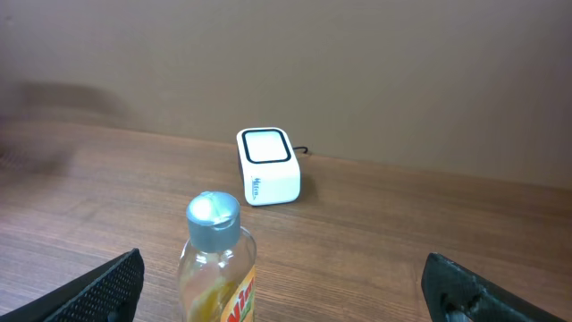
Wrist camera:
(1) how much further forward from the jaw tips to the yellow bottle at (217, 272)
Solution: Approx. 59 mm
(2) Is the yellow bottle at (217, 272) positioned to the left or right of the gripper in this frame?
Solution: Left
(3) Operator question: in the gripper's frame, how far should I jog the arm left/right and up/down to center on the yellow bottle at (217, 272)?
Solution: 40 mm left; 63 mm down
